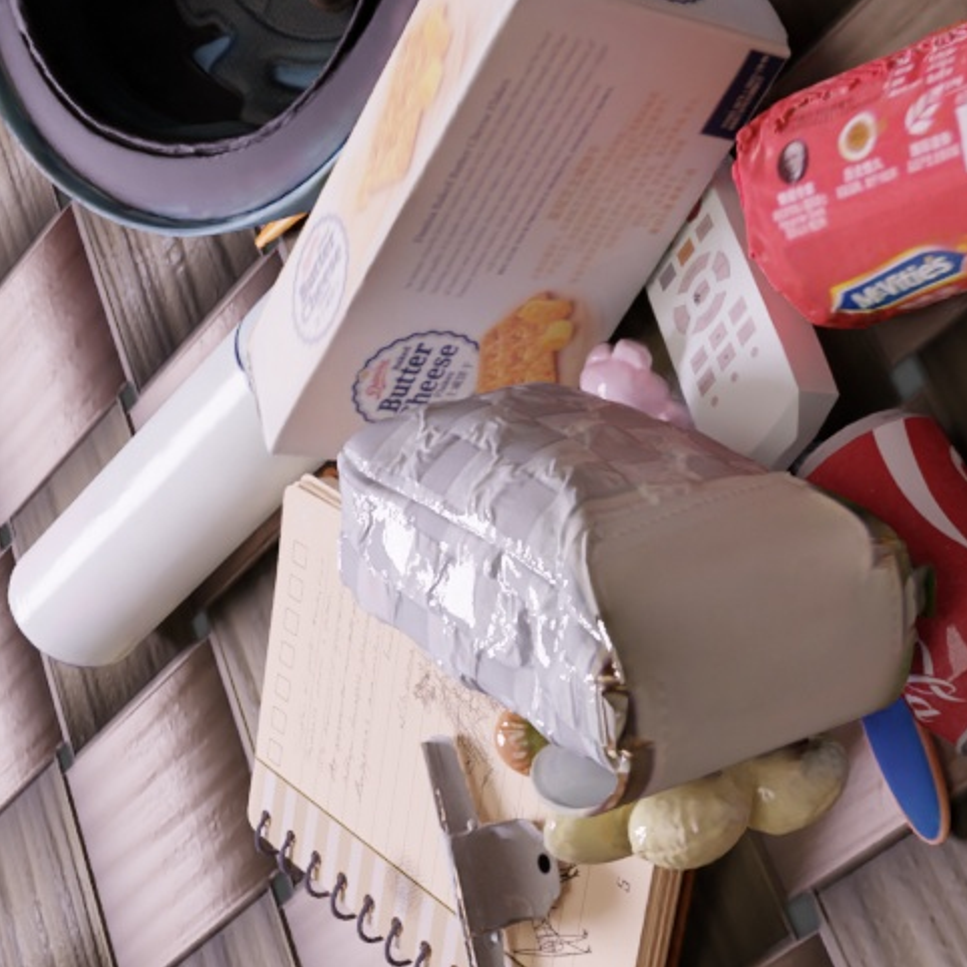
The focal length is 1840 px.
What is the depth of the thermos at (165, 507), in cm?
78.2
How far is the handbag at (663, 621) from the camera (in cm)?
54.7
